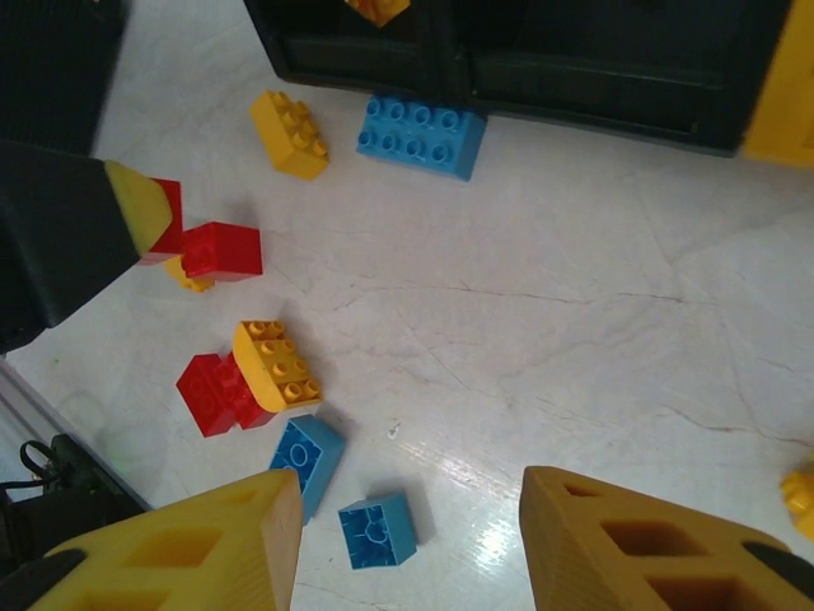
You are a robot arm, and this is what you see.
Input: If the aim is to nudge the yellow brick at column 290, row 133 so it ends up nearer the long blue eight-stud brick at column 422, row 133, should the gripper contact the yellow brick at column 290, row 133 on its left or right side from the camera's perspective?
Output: Left
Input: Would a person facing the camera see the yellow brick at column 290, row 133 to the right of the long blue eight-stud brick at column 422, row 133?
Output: Yes
